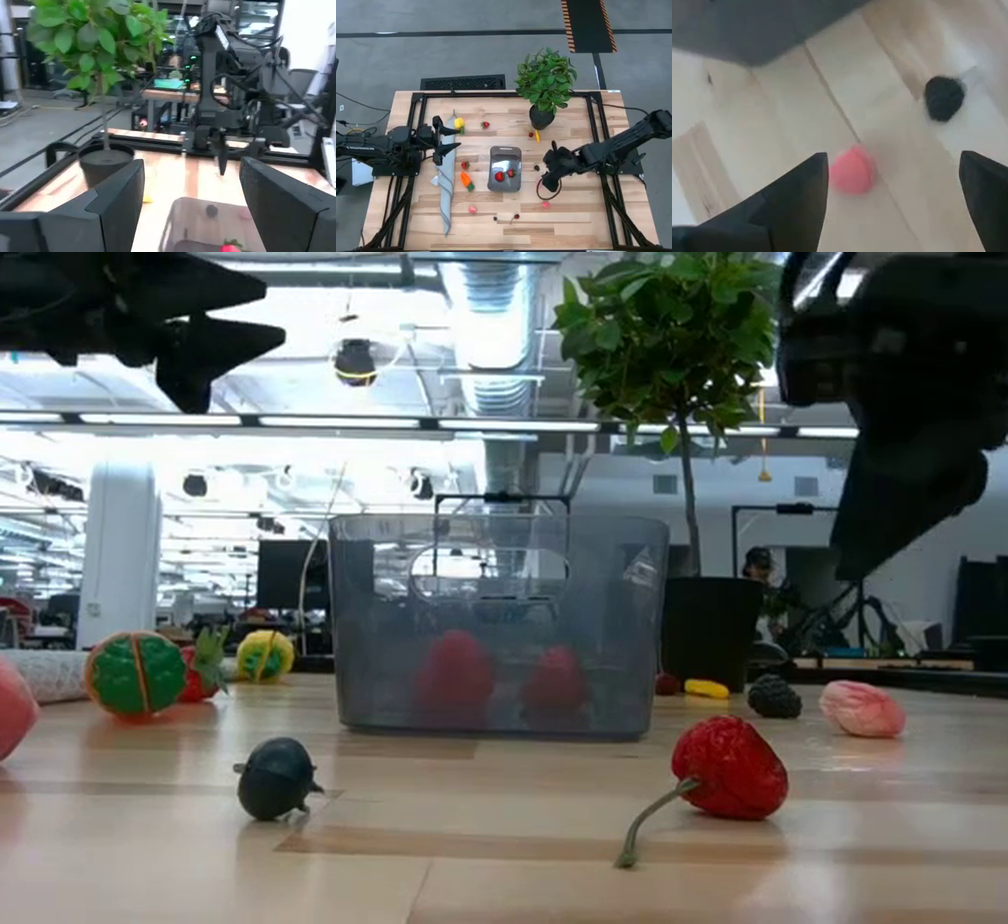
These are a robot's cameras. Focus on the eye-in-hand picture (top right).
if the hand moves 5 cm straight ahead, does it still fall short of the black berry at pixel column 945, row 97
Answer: yes
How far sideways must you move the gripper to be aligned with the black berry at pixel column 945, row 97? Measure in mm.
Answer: 34 mm to the right or so.
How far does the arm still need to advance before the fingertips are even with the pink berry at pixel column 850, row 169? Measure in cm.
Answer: Roughly 5.3 cm ahead of the tips.
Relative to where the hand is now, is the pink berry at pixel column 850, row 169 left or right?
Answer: That's left.
